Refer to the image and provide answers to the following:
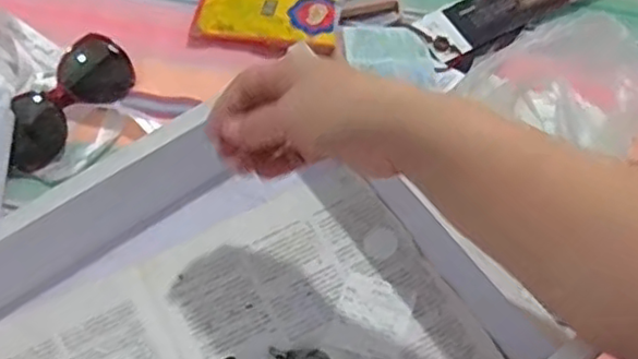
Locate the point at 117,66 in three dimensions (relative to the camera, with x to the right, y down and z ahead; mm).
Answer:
(-181, -102, 649)

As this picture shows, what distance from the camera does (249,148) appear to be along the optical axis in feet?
1.386

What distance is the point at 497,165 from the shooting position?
335 millimetres

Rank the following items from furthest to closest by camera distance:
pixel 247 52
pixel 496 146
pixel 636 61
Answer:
pixel 247 52
pixel 636 61
pixel 496 146

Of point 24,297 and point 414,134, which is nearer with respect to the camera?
point 414,134

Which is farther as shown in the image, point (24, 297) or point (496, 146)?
point (24, 297)

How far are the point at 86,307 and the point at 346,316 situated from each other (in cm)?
19.6

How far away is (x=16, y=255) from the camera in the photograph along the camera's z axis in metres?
0.518

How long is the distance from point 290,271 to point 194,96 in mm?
196

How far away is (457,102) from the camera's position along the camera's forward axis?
0.342 m

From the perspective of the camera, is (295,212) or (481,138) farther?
(295,212)

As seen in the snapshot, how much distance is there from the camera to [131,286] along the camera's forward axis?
1.767 feet

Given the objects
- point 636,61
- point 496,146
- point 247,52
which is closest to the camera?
point 496,146

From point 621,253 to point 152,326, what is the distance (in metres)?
0.349

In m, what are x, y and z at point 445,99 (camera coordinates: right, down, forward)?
(0.064, -0.040, 0.345)

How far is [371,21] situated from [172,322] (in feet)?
1.075

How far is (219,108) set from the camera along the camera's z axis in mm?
426

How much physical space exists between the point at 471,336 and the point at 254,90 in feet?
0.791

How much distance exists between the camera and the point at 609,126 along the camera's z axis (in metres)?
0.527

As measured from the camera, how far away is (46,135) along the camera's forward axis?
2.055ft

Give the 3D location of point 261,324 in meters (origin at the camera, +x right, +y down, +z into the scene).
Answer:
(-0.042, 0.109, 0.518)

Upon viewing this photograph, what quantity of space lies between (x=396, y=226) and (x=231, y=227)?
0.431ft

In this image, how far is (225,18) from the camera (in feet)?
2.130
